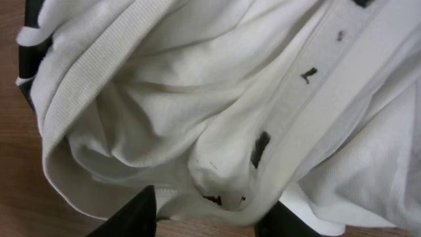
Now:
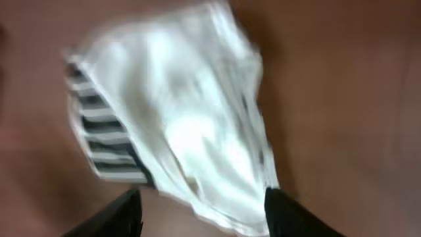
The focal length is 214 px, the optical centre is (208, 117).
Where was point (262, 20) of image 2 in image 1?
out of view
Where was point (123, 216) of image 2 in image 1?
on the gripper
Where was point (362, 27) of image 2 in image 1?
out of view
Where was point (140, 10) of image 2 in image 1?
out of view
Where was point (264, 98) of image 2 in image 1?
out of view
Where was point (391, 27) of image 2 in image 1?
out of view
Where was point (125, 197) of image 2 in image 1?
on the gripper
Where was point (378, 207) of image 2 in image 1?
out of view
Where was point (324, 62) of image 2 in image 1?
out of view
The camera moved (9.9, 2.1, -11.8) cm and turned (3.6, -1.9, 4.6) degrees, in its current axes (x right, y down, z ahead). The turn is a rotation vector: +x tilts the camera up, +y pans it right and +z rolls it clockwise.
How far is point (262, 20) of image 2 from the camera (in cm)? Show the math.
Match in image 1: out of view, so can't triangulate
Depth ≈ 20.3 cm
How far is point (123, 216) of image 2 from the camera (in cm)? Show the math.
Match in image 1: it moves with the camera, so can't triangulate
Depth ≈ 7.2 cm
